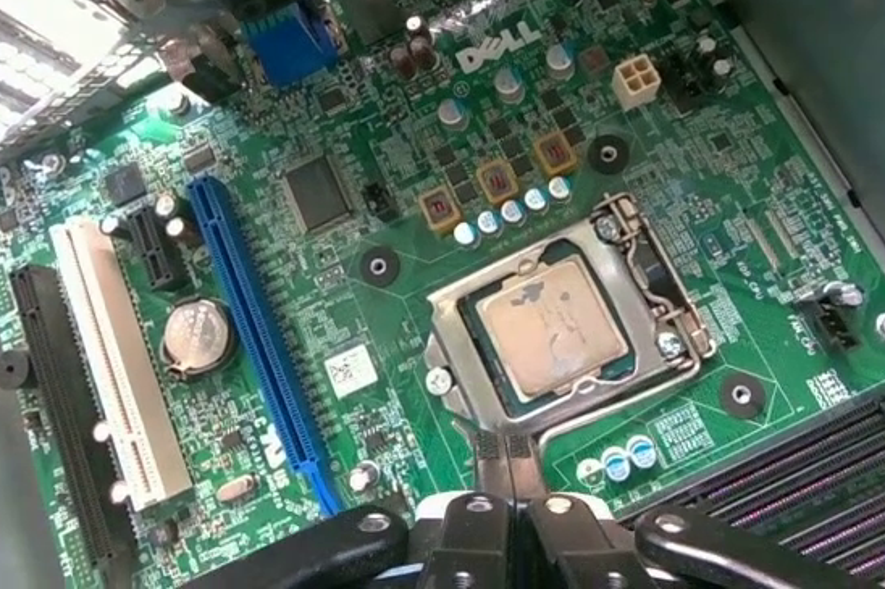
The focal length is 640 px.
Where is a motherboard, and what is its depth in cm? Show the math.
Pixel: (548, 218)
Edges: (33, 452), (782, 114)
Apparent size = sqrt((782 - 33)^2 + (452 - 114)^2) = 822 px
Physical size: about 24.5 cm
Depth = focal length * physical size / apparent size = 640 * 24.5 / 822 = 19.1 cm
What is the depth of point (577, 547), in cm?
9.6
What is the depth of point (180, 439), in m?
0.187
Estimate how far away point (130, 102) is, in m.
0.213
